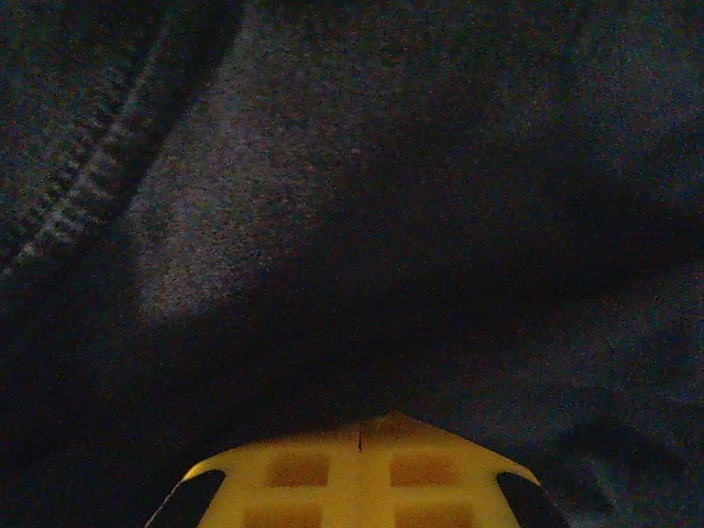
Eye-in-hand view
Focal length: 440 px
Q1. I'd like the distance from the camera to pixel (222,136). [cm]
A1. Approx. 8.9 centimetres

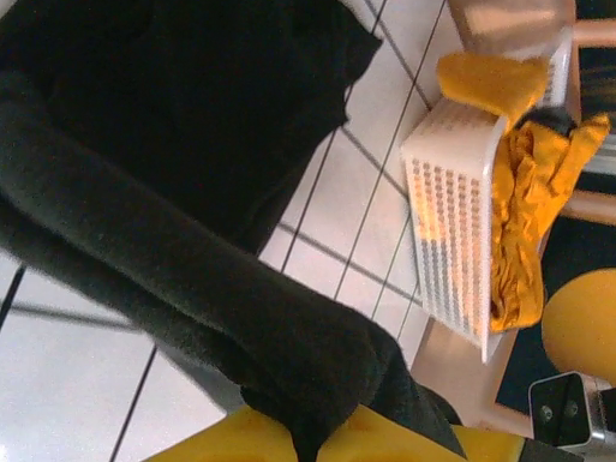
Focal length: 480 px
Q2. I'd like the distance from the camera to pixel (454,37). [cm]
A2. Approx. 55.1 centimetres

